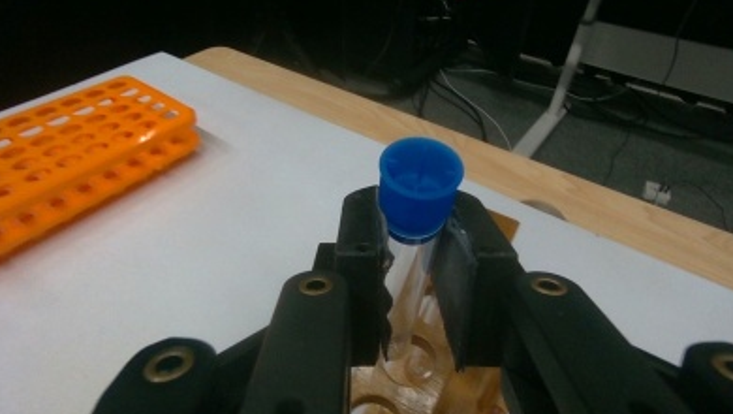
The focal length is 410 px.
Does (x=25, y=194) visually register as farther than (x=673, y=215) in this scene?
No

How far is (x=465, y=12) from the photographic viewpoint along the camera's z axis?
1.884m

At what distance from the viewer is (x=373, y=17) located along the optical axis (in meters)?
1.473

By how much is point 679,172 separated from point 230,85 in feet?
5.149

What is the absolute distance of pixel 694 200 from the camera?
52.10 inches

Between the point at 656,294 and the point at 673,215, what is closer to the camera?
the point at 656,294

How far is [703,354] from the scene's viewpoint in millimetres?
56

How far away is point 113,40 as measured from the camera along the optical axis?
1.126 m

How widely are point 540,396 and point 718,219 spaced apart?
1.611 meters

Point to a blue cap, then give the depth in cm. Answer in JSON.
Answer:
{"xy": [421, 187], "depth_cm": 7.3}

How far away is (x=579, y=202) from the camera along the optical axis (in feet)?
1.308

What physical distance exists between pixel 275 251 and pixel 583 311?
0.920ft

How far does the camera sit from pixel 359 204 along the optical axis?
0.283 ft

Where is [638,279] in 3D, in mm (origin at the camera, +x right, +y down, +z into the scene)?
(206, 55, 308)

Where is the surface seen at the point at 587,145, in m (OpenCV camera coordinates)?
(0.831, -0.230, 1.525)

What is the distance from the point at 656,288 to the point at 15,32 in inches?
49.85

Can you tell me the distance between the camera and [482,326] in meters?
0.074

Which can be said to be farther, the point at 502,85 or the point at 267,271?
the point at 502,85
